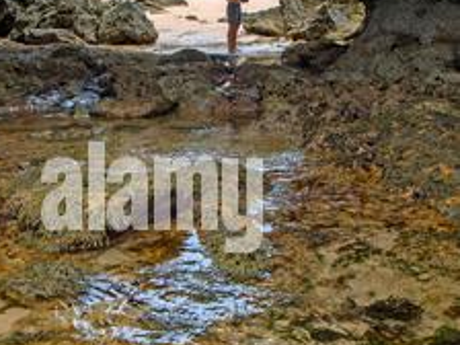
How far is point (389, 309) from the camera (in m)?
3.105
